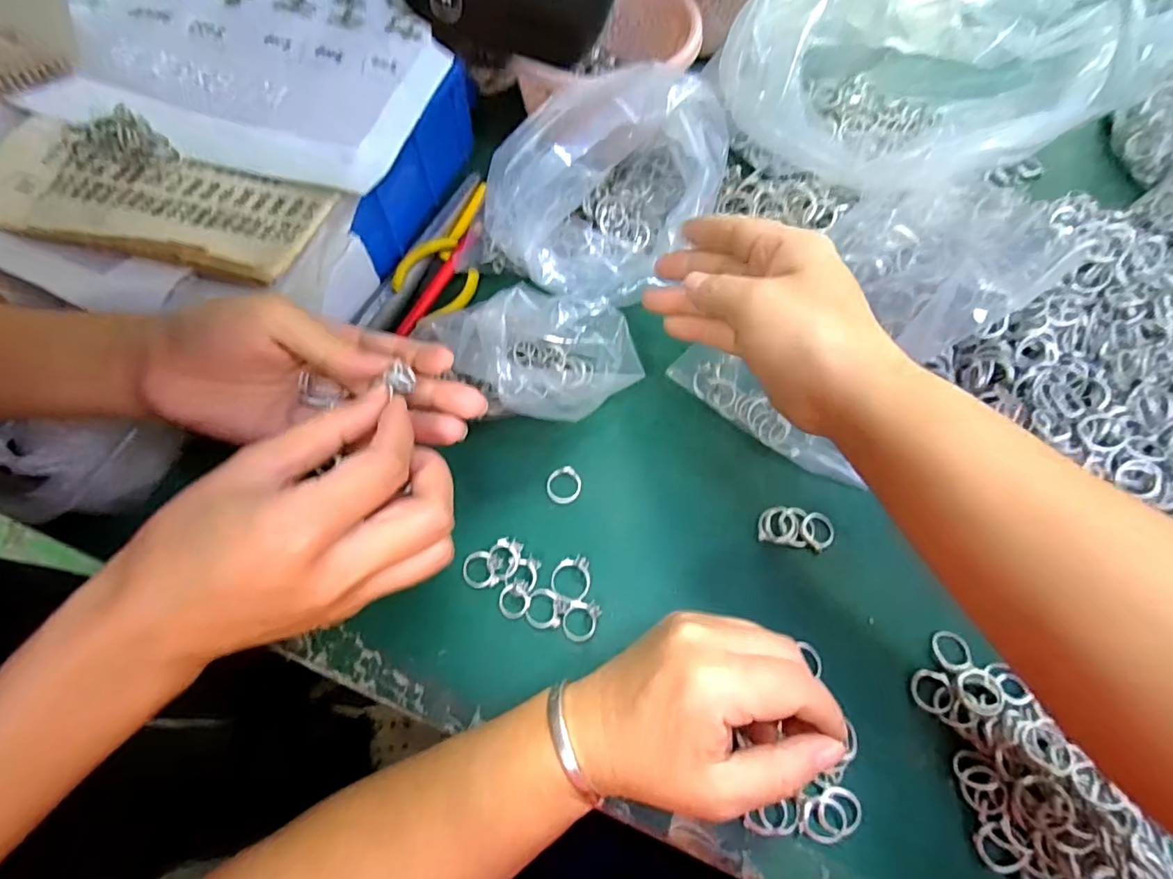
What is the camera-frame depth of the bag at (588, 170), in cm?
37.2
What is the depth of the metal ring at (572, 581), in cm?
32.3
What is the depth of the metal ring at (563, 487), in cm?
34.8
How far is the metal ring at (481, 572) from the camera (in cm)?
32.3
